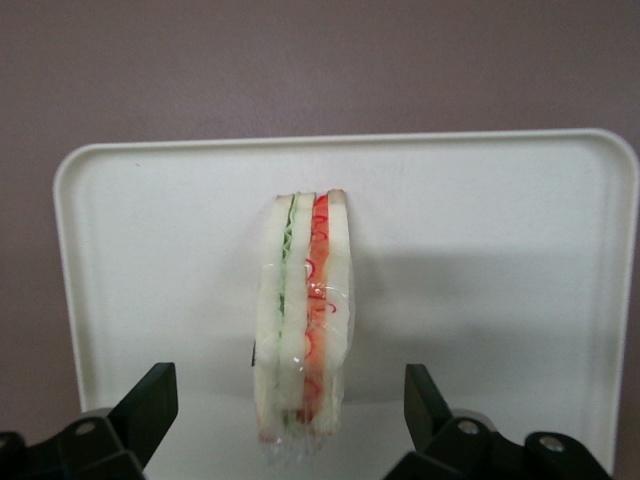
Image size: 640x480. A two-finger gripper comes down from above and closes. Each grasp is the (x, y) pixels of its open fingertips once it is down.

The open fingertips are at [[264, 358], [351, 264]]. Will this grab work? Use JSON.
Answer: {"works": false, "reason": "finger_hits_object"}

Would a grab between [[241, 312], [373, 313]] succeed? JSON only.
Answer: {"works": true}

